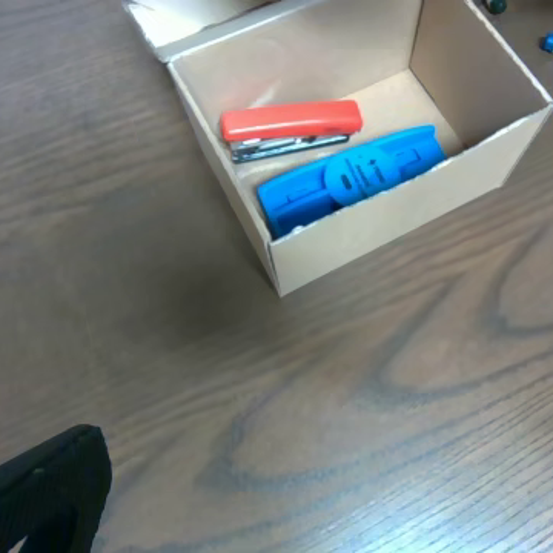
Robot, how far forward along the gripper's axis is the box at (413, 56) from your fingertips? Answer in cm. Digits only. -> 37.0
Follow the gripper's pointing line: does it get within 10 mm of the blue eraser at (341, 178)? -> no
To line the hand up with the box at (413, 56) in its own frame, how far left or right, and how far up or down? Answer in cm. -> right: 6.4 and up: 5.6
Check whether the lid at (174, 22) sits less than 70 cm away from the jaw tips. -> yes
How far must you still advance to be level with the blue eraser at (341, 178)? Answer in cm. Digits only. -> 27.6
